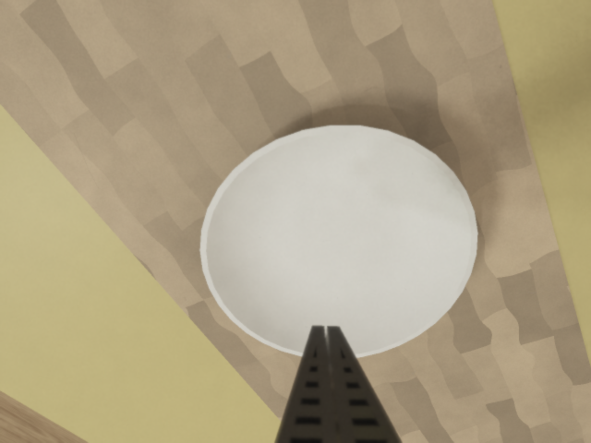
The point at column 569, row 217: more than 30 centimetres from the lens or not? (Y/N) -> N
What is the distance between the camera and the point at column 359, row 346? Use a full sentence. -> Along the camera's viewing axis, the point at column 359, row 346 is 22.0 centimetres out.
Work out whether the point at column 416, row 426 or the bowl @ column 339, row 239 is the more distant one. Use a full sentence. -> Depth comparison of the point at column 416, row 426 and the bowl @ column 339, row 239: the farther is the point at column 416, row 426.
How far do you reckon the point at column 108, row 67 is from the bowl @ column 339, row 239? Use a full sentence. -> The bowl @ column 339, row 239 lies at a distance from the point at column 108, row 67 of about 14.2 centimetres.
